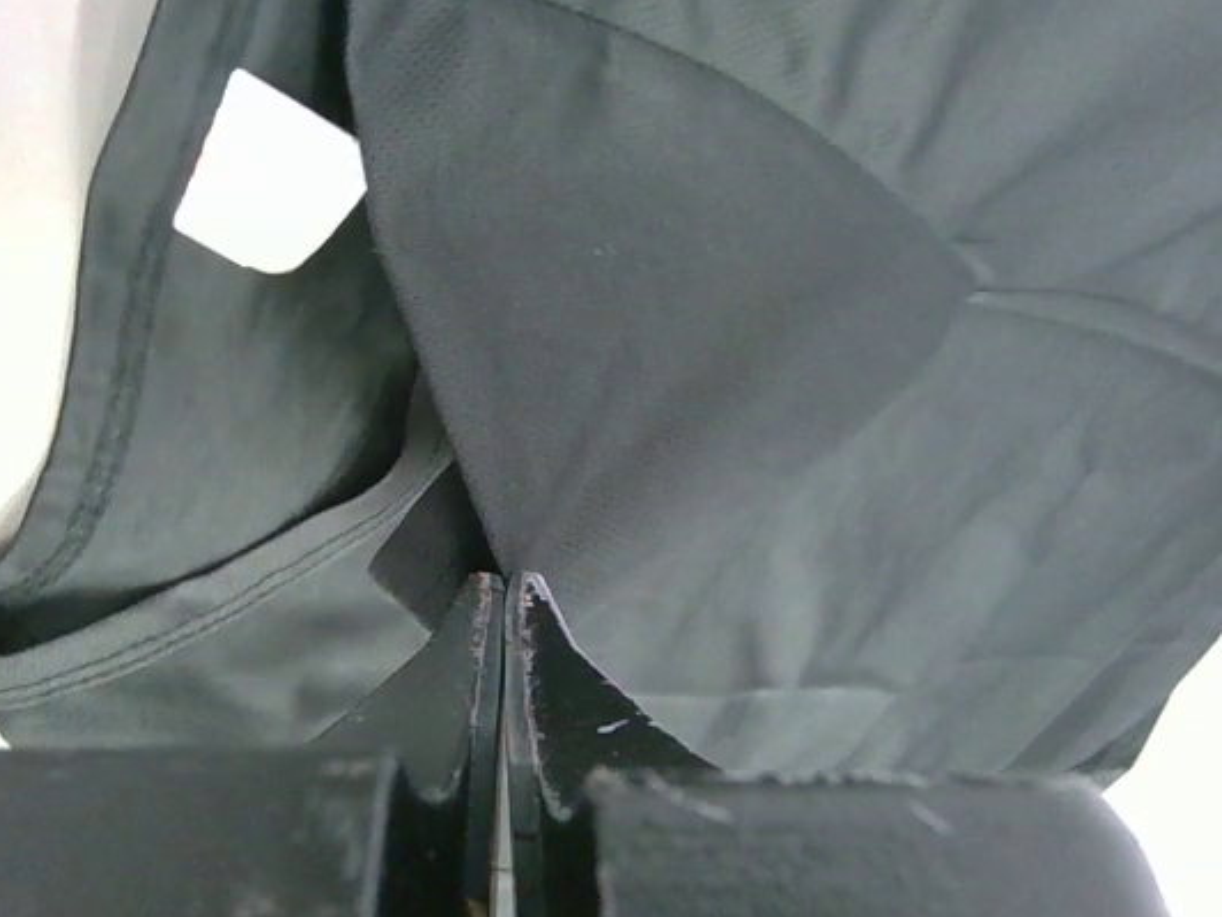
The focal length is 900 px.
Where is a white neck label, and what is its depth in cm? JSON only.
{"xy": [269, 171], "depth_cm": 15.1}
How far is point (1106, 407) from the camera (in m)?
0.314
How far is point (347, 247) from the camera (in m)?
0.170
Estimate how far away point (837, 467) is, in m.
0.269
